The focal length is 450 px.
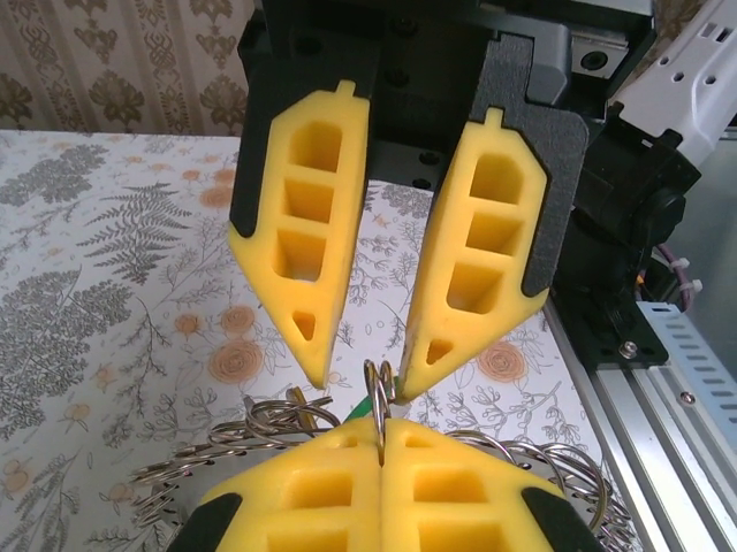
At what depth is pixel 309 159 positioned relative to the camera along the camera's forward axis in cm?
10.3

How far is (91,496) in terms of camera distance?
0.261 m

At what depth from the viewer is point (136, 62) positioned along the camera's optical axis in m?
0.557

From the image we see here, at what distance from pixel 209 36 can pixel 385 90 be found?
528 millimetres

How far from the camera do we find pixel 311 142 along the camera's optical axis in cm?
9.9

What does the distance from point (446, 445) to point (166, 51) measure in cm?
62.5

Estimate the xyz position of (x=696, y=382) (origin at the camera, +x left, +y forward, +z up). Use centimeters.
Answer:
(-25.3, 34.7, -8.3)

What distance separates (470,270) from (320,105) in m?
0.048

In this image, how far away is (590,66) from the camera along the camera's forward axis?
0.381 feet

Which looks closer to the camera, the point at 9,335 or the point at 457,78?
the point at 457,78

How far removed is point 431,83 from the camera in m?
0.112

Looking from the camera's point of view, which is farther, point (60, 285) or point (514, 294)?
point (60, 285)

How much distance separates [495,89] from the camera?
0.310 feet

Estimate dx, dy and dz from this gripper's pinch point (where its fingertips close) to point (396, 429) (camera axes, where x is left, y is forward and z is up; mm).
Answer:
(-3, -11, 6)

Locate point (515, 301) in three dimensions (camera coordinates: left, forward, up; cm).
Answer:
(-3.0, 9.4, -0.5)

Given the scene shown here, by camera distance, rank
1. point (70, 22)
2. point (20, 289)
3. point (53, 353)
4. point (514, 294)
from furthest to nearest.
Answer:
point (70, 22)
point (20, 289)
point (53, 353)
point (514, 294)

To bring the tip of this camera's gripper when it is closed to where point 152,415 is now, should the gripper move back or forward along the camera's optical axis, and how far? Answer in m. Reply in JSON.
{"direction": "forward", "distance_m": 0.205}

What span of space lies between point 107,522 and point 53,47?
1.845 ft

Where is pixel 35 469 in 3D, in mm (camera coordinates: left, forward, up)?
(204, 269, -117)

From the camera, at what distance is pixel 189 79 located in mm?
576

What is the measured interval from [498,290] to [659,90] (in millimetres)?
293

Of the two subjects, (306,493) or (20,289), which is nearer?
(306,493)

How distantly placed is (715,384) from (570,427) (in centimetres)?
13.5

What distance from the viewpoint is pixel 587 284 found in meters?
0.388

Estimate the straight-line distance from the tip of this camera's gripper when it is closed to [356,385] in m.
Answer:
0.237

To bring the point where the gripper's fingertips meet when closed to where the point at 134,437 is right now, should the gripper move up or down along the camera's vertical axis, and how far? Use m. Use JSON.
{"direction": "down", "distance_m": 0.070}

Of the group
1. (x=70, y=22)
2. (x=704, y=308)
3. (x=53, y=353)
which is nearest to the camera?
(x=53, y=353)
